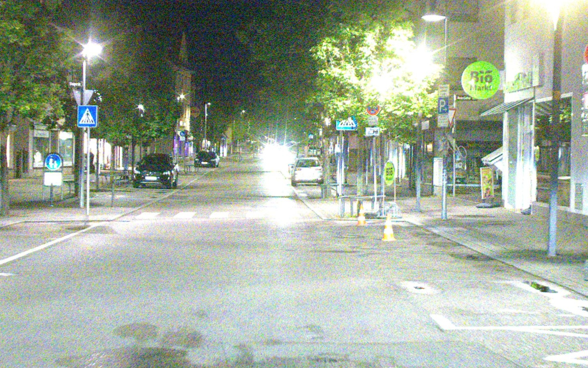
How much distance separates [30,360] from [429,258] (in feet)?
39.9

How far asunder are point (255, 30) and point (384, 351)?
43789 mm

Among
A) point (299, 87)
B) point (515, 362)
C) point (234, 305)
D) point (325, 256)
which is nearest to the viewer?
point (515, 362)

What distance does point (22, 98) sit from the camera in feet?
119

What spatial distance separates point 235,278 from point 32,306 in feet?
14.1

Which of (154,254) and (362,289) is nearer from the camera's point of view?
(362,289)

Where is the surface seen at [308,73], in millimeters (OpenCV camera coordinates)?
(557, -4115, 52529)

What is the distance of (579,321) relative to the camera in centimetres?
1371

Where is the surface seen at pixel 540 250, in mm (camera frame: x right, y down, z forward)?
(4154, 1118, 23593)

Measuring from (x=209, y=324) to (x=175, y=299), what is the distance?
90.4 inches

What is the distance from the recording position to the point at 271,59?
177ft

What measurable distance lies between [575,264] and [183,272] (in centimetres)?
571

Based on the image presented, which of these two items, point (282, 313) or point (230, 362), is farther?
point (282, 313)

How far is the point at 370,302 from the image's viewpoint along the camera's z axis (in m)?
15.6

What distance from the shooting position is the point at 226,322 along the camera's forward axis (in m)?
13.7

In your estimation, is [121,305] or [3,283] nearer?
[121,305]

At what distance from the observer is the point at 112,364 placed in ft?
35.3

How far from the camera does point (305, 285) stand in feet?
57.9

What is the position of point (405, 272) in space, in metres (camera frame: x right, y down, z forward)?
(1.58, 1.24, 19.79)

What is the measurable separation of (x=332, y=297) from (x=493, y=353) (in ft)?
15.8

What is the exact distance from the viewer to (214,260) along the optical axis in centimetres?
2212

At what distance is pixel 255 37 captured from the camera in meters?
54.6

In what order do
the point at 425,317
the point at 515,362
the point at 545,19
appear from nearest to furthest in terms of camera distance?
the point at 515,362 → the point at 425,317 → the point at 545,19
